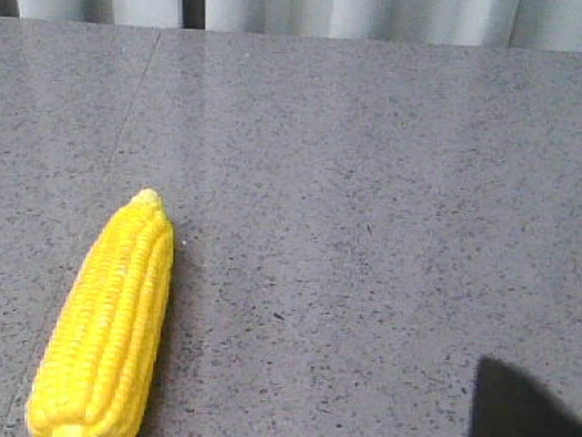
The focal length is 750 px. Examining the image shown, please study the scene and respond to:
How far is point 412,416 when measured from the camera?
0.36 m

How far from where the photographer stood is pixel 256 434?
13.64 inches

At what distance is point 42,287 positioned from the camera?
41.0cm

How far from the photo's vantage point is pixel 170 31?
68.5 cm

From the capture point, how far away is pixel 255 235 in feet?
1.51

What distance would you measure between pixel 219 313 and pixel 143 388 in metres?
0.09

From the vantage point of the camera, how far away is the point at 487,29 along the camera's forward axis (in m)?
0.70

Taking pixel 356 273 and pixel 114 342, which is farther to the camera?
pixel 356 273

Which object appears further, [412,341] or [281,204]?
[281,204]

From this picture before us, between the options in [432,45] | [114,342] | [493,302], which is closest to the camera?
[114,342]

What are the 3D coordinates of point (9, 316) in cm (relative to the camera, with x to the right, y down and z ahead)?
(-15.0, 5.2, 39.0)

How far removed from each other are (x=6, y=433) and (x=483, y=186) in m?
0.34

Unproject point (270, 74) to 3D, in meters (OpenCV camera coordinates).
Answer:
(-0.018, -0.120, 0.632)

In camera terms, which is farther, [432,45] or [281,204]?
[432,45]

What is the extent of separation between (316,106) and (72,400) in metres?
0.36

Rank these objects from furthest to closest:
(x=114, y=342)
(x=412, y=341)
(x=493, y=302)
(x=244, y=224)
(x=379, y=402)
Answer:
(x=244, y=224) → (x=493, y=302) → (x=412, y=341) → (x=379, y=402) → (x=114, y=342)

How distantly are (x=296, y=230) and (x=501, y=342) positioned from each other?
13.6cm

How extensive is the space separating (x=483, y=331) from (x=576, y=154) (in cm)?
20.9

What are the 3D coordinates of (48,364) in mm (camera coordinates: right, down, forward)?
(-103, 62, 311)

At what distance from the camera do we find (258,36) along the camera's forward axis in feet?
2.26

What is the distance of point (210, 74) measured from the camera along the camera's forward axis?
0.62 metres

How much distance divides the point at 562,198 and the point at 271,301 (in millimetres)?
219

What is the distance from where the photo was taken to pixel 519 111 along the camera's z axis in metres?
0.61
